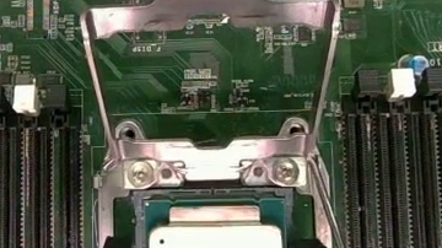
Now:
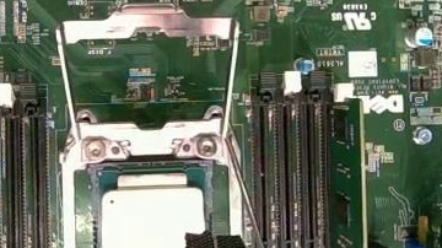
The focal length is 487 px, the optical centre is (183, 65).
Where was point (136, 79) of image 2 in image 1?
[193, 82]
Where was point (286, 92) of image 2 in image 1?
[394, 97]
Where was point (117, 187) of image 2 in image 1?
[168, 222]
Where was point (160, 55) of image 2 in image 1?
[222, 53]
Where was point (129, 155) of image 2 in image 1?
[184, 180]
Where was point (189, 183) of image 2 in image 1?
[263, 219]
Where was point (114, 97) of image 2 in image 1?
[165, 106]
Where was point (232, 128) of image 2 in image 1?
[318, 146]
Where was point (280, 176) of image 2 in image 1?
[385, 211]
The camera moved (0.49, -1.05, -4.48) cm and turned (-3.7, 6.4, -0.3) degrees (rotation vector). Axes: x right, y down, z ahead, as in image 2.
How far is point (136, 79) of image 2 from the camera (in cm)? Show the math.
Match in image 1: (193, 82)
Lens distortion: small
With the camera's turn undone = (193, 82) rotated by (3.7, -6.4, 0.3) degrees = (138, 50)
Shift in y = 50 - 79 = -29 px
Pixels from centre = 50 - 65 = -15 px
Depth = (focal length · move down - pixels from centre · move ahead) / shift = (487 · (-1.05) - (-15) · (-4.48)) / (-29) = (-511.35 - 67.2) / (-29) = -578.55 / (-29) = 19.9 cm
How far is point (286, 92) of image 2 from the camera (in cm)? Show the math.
Match in image 1: (394, 97)
Lens distortion: small
With the camera's turn undone = (394, 97) rotated by (3.7, -6.4, 0.3) degrees = (332, 66)
Shift in x = 332 - 286 = 46 px
Pixels from centre = 332 - 183 = 149 px
Depth = (focal length · move right - pixels from centre · move ahead) / shift = (487 · 0.49 - 149 · (-4.48)) / 46 = (238.63 - (-667.52)) / 46 = 906.15 / 46 = 19.7 cm
